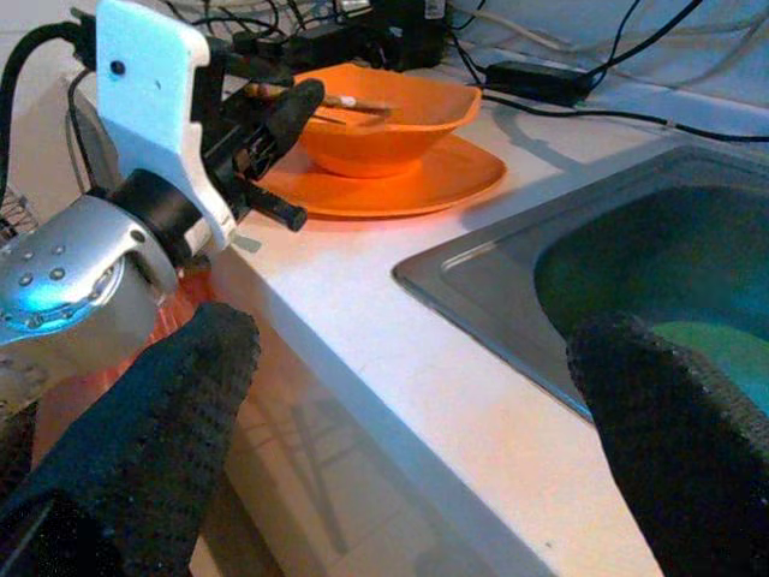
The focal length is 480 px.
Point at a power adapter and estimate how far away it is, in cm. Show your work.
Pixel: (537, 83)
Opposite edges: (486, 74), (589, 91)
Size in pixels = √((589 - 486)² + (91 - 74)²) = 104 px
Physical size ≈ 13.5 cm
Distance = focal length × physical size / size in pixels = 480 × 13.5 / 104 = 62.3 cm
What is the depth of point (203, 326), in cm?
8.5
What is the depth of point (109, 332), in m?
0.196
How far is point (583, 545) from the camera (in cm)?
16.9
